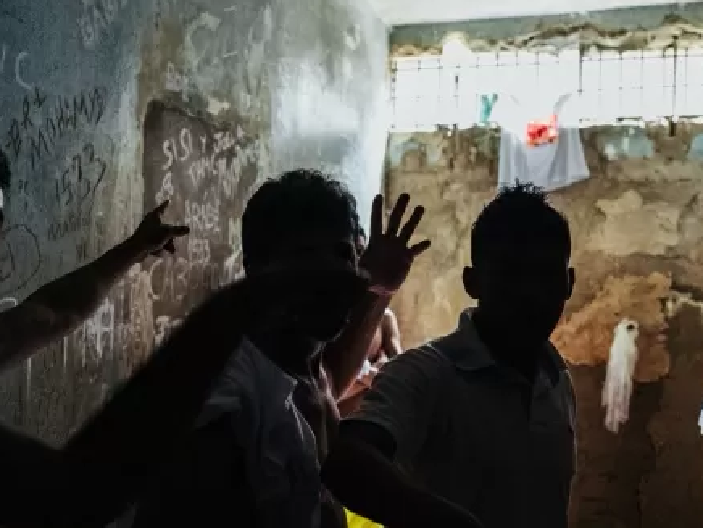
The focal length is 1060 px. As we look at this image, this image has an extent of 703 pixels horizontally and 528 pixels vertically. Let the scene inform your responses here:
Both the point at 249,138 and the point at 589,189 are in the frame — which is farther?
the point at 589,189

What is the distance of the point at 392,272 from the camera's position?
206 centimetres

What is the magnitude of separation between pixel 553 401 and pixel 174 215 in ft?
8.35

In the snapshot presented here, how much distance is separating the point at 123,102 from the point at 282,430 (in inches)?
94.7

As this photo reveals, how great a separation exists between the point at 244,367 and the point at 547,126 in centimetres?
574

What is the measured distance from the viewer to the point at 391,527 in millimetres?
1570

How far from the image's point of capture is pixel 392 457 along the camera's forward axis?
181 centimetres

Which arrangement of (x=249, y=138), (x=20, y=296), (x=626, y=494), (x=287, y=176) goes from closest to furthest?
(x=287, y=176) < (x=20, y=296) < (x=249, y=138) < (x=626, y=494)

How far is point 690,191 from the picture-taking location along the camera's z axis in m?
7.00

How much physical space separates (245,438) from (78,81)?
219cm

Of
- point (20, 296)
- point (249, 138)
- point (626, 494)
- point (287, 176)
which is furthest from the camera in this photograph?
point (626, 494)

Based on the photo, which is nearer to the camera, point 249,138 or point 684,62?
point 249,138

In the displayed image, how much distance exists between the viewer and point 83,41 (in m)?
3.51

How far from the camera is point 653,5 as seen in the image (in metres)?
7.20

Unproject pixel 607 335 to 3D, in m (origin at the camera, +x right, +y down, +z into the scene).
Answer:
(1.61, 0.46, 6.96)

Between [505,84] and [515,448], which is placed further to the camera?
[505,84]

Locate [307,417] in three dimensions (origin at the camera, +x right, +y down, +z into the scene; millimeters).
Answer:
(-82, 279, 1923)

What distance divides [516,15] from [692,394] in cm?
272

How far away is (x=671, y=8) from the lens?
7.17m

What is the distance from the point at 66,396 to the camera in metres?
3.48

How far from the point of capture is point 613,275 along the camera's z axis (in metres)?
7.02

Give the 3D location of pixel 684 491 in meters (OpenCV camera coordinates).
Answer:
(2.05, 1.42, 6.82)

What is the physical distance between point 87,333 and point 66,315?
1145 millimetres
